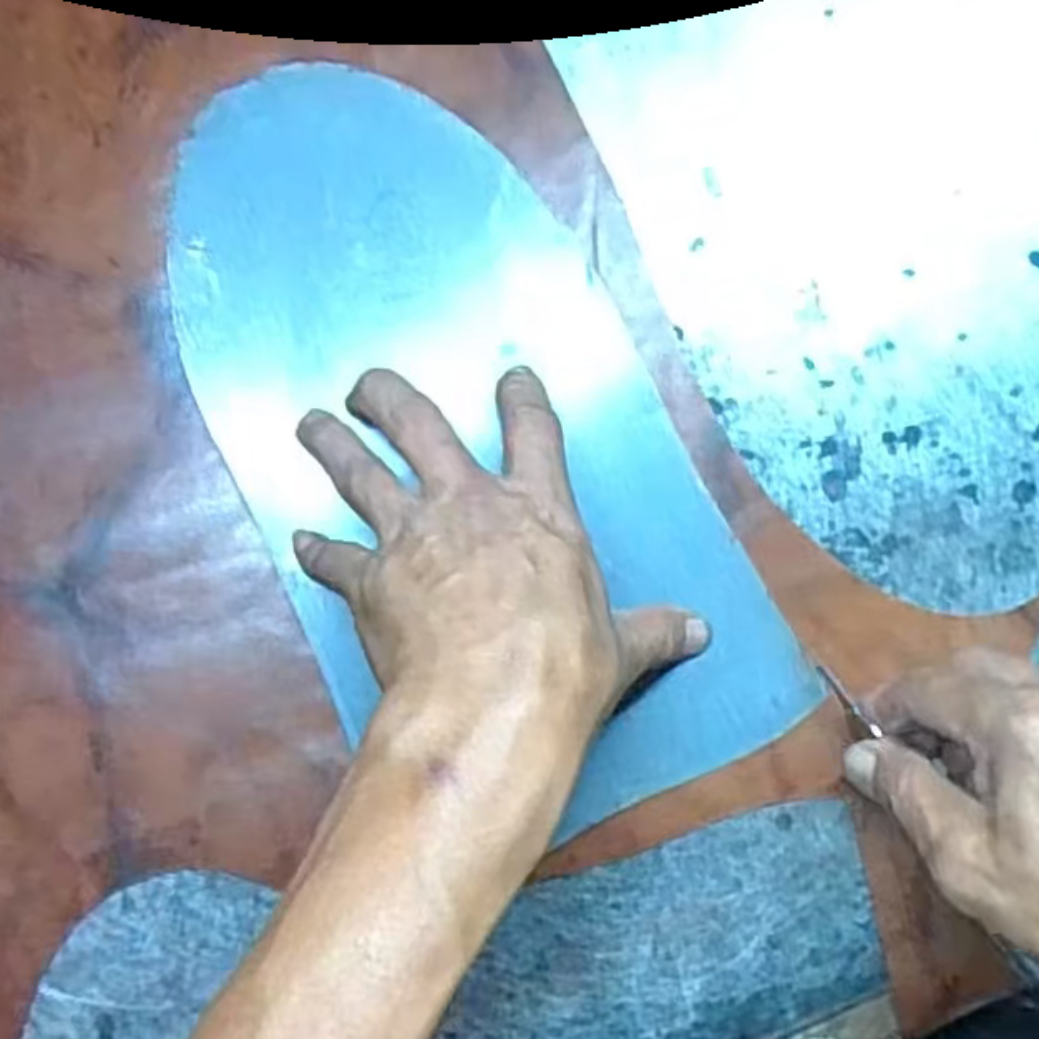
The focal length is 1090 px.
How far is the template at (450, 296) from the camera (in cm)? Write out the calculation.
Edge pixels: (243, 83), (637, 802)
Physical size ≈ 30.3 cm
Size in the image = sqrt((637 - 243)^2 + (802 - 83)^2) = 820 px
Depth = focal length * physical size / size in the image = 1090 * 30.3 / 820 = 40.3 cm
